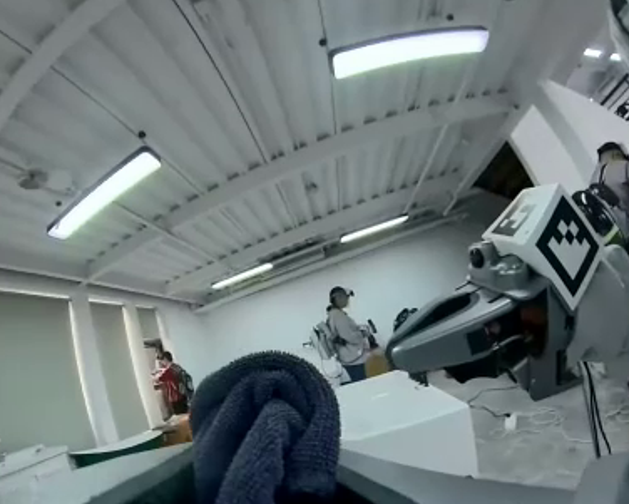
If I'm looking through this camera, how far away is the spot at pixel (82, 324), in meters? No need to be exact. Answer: about 2.26 meters
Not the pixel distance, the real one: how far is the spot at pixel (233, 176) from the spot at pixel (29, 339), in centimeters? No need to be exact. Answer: about 285 centimeters
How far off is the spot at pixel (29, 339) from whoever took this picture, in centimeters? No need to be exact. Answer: about 148 centimeters
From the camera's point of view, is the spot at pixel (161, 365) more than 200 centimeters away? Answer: yes
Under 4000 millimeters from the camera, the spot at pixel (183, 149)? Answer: yes
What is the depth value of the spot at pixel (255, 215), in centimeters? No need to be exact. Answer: about 329 centimeters
